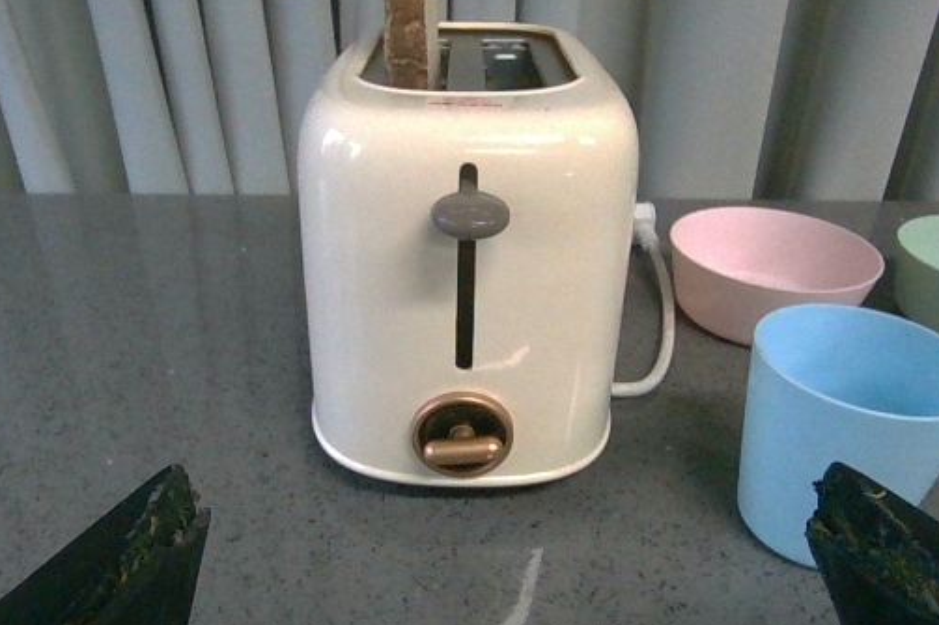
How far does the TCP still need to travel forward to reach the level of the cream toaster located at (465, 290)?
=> Around 15.1 cm forward.
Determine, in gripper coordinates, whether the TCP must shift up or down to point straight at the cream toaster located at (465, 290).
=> Go down.
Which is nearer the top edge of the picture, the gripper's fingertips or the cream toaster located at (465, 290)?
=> The cream toaster located at (465, 290) is nearer the top of the picture than the gripper's fingertips.
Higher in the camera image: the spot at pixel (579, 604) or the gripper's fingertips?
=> In the camera image, the gripper's fingertips appear higher than the spot at pixel (579, 604).
